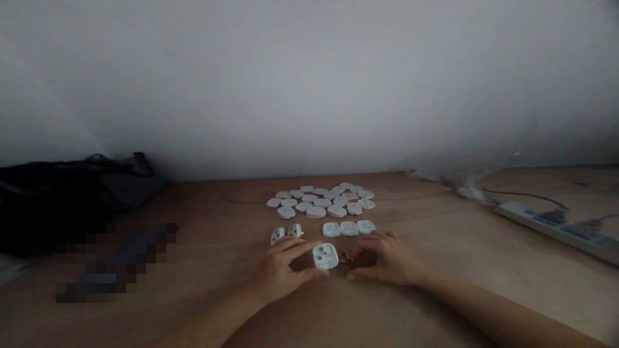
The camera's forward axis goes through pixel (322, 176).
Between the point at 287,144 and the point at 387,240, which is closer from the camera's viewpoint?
the point at 387,240

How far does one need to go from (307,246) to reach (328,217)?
0.493 ft

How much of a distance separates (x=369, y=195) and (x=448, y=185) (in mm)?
293

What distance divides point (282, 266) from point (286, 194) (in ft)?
1.02

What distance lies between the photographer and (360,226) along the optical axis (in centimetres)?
36.9

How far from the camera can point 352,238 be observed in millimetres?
339

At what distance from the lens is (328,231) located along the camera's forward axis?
0.36m

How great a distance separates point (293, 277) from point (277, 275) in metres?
0.02

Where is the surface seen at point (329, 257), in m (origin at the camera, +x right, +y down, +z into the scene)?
(0.011, 0.174, 0.254)

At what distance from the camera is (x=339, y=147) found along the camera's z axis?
22.56 inches

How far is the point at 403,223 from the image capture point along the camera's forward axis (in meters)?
0.38

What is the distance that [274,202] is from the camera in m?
0.47

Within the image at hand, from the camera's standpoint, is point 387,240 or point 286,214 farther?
point 286,214

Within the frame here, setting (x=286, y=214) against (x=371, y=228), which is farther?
(x=286, y=214)

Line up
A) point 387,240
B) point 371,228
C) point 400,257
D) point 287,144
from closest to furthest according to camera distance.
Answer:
point 400,257
point 387,240
point 371,228
point 287,144

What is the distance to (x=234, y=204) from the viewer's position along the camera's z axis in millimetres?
477

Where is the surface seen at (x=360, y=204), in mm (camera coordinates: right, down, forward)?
(107, 106, 444)

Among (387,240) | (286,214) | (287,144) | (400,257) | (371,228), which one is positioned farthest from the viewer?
(287,144)

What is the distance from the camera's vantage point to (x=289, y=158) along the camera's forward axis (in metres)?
0.57

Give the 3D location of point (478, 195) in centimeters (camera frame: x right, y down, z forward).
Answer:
(44.8, 7.2, 45.5)

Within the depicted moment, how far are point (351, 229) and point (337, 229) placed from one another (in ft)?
0.10

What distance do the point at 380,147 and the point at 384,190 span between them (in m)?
0.21

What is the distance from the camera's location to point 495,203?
1.438 feet
